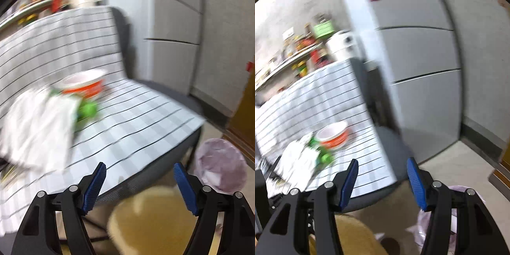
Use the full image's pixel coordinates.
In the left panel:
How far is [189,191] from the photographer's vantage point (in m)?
0.069

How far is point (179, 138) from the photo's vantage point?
0.219 meters

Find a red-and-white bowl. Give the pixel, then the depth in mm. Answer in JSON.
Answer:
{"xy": [83, 83], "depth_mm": 292}

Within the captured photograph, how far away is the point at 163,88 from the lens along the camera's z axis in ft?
1.131

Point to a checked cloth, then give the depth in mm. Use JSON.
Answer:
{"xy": [130, 125], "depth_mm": 267}

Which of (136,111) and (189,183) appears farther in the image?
(136,111)

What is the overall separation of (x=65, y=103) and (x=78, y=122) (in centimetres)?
6.1

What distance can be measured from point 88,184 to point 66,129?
20.6 centimetres

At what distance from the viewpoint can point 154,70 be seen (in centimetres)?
55.6

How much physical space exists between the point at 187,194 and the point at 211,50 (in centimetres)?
100.3

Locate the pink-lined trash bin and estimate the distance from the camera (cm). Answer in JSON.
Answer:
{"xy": [221, 165], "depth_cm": 41.5}

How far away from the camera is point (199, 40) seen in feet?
1.991

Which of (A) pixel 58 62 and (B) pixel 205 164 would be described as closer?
(A) pixel 58 62

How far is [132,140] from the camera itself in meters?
0.240

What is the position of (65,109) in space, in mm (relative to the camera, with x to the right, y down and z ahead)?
(-153, -44, 267)

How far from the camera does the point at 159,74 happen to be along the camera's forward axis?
59.1cm

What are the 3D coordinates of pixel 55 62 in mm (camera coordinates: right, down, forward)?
(-240, -212, 297)

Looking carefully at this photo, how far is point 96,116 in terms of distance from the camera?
0.977 feet

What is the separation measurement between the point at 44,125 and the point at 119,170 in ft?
0.720

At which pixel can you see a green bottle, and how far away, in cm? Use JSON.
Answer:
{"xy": [87, 110], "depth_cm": 28.2}

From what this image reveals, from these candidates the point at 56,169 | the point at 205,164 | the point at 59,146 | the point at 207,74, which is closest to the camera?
the point at 56,169
